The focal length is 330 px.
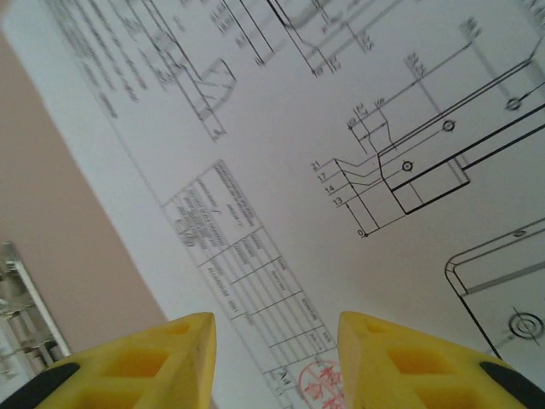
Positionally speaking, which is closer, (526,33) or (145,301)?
(526,33)

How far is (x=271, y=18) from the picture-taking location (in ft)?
0.325

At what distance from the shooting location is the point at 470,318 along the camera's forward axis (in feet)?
0.300

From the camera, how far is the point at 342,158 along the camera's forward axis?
0.098m

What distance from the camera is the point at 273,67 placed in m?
0.102

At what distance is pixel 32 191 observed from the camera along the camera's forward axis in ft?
0.573

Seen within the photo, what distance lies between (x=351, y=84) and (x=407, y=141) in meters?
0.022

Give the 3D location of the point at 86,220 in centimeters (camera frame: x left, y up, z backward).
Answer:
(9.2, -0.9, -16.0)

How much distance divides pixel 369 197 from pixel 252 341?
2.91 inches

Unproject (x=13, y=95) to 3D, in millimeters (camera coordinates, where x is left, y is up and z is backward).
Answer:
(132, 53, -166)

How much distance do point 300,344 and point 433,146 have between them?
0.261ft

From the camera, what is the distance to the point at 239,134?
4.40 inches

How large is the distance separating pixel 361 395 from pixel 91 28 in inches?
6.23

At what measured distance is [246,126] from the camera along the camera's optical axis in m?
0.110

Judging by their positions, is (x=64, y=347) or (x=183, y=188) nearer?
(x=183, y=188)

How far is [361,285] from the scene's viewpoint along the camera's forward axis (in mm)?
103

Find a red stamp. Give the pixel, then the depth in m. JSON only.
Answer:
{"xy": [319, 375], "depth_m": 0.118}

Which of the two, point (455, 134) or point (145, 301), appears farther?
point (145, 301)
